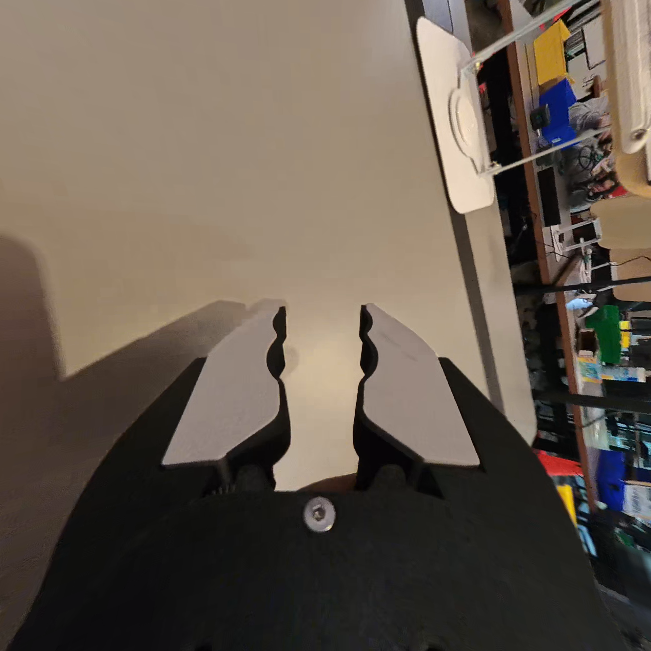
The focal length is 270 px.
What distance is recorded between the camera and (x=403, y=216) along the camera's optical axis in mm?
289

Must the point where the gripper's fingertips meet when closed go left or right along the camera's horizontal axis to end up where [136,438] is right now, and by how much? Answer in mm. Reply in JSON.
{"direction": "left", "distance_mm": 46}

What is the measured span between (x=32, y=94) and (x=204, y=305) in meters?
0.111

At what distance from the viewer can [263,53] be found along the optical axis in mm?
189

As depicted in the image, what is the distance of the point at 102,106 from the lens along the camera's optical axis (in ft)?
0.433

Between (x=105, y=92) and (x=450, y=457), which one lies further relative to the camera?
(x=105, y=92)

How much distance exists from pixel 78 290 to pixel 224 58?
6.53 inches

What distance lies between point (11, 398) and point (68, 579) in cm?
10.6

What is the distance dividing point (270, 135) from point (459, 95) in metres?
0.332

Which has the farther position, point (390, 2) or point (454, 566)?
point (390, 2)

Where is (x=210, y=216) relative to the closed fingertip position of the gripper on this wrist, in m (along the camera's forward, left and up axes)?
(0.018, 0.068, 0.056)

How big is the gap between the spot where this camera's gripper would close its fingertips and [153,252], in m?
0.094

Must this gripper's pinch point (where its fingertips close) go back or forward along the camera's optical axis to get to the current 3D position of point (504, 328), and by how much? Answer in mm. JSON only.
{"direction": "forward", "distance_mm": 322}

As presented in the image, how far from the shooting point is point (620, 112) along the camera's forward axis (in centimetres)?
30.2

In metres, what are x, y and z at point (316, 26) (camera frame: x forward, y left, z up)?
(0.221, 0.007, 0.242)

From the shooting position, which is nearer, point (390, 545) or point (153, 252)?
point (390, 545)

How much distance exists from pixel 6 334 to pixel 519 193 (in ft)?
5.785

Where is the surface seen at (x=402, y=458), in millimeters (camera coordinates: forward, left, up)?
(64, -18, -32)

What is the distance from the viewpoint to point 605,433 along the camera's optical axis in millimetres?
2001

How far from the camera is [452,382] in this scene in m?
0.083

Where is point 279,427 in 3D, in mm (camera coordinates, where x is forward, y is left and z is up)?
(72, 12, -27)

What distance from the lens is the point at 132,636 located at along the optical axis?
3.8 cm

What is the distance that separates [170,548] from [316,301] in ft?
0.575

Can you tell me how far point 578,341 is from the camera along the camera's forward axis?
1.467 meters

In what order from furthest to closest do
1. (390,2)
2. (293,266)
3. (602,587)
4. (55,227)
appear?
(602,587) → (390,2) → (293,266) → (55,227)

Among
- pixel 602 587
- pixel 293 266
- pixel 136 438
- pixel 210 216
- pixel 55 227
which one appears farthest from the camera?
pixel 602 587

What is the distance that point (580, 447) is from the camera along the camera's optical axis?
59.34 inches
